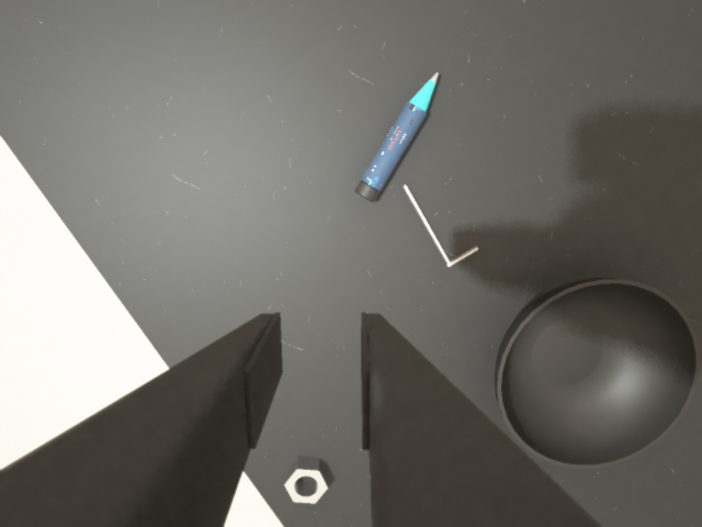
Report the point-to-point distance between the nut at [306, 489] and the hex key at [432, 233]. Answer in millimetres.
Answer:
The nut at [306, 489] and the hex key at [432, 233] sit about 247 mm from each other.
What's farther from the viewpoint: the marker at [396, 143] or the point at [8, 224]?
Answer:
Comparing how far the marker at [396, 143] and the point at [8, 224] are from the camera, the farther is the point at [8, 224].
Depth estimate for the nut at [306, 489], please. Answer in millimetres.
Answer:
The distance from the camera to the nut at [306, 489] comes out to 383 mm.
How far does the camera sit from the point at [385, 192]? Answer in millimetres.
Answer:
The point at [385, 192] appears at a camera distance of 338 mm.
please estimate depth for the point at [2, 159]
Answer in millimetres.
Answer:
The estimated depth of the point at [2, 159] from the camera is 965 mm.
